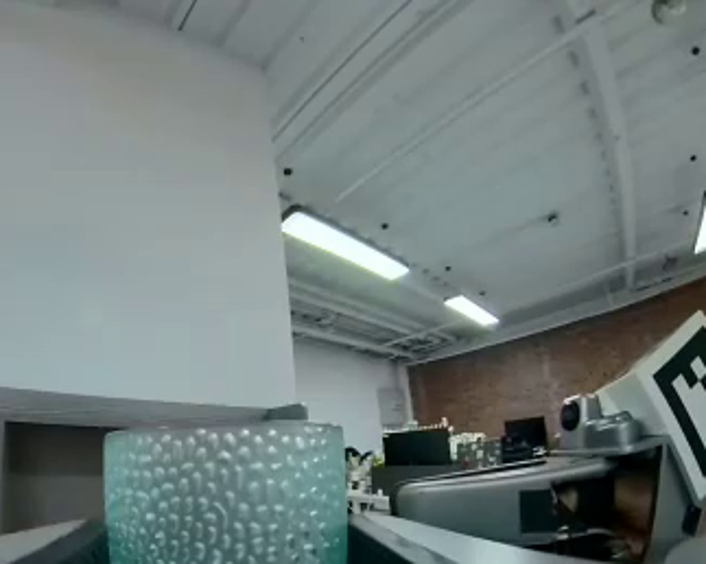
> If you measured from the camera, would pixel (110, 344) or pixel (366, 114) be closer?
pixel (110, 344)
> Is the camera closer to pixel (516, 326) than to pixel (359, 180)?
no
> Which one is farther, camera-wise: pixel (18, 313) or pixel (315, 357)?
pixel (315, 357)
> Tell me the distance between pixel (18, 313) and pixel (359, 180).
7 ft
